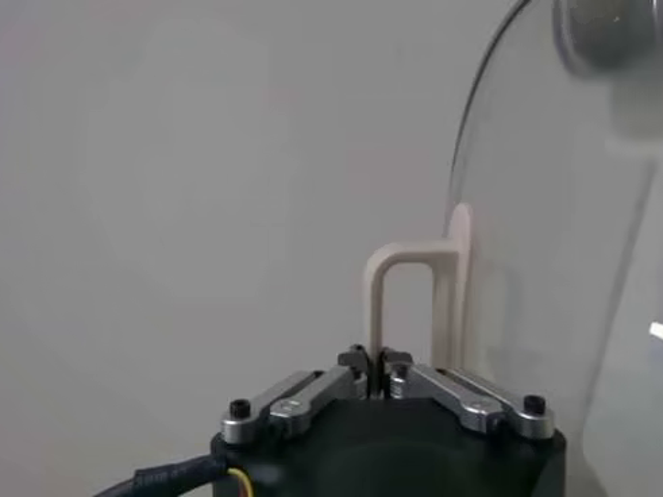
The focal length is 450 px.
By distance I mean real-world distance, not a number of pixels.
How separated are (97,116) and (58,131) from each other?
0.059 meters

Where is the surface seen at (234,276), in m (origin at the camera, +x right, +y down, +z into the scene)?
(-0.129, 0.037, 0.596)

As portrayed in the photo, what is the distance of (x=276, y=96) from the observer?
53.8 centimetres

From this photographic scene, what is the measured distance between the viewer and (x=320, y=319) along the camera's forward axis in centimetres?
59.7

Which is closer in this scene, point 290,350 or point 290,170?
point 290,170

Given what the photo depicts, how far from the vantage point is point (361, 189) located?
55.2cm

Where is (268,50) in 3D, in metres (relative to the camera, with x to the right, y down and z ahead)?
(-0.074, -0.233, 0.527)

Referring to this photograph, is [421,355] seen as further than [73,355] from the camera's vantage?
No

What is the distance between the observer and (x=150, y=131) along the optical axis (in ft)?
1.858

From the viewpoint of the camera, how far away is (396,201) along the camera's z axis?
1.807 feet

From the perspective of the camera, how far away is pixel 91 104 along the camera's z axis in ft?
1.865

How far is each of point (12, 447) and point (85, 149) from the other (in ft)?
1.587

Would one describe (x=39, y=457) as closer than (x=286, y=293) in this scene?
No

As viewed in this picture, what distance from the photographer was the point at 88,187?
593 millimetres

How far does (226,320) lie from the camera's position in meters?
0.612

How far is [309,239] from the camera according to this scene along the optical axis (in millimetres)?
573

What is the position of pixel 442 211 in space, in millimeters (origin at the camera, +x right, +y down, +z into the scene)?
(138, -46, 547)

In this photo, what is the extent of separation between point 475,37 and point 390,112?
12.6 centimetres

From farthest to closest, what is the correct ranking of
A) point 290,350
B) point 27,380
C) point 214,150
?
point 27,380
point 290,350
point 214,150

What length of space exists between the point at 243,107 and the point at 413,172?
22.2cm

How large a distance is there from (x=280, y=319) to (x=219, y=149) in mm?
234

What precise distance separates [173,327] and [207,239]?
0.138 m

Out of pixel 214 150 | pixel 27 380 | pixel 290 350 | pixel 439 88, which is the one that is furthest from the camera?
pixel 27 380
